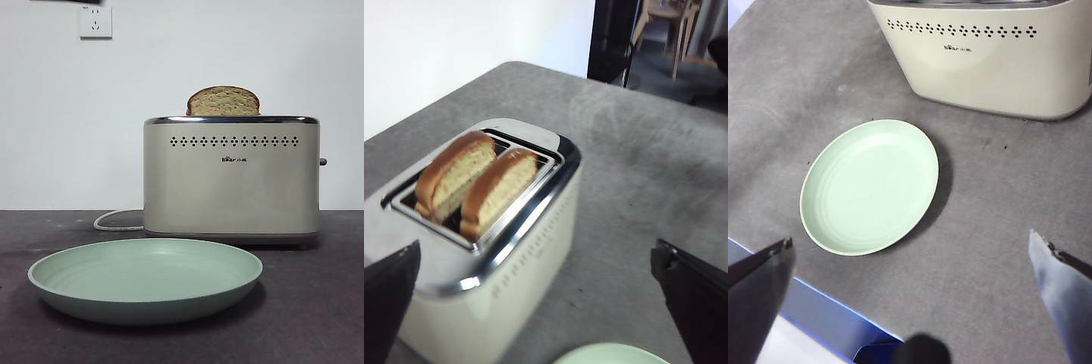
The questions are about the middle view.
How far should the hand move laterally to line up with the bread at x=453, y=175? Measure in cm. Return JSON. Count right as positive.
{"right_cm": -8.2}
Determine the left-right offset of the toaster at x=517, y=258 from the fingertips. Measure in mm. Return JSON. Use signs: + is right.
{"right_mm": -18}
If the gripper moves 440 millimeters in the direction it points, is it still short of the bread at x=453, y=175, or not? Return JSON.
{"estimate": false}
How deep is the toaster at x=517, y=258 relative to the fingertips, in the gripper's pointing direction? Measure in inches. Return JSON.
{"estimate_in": 6.4}
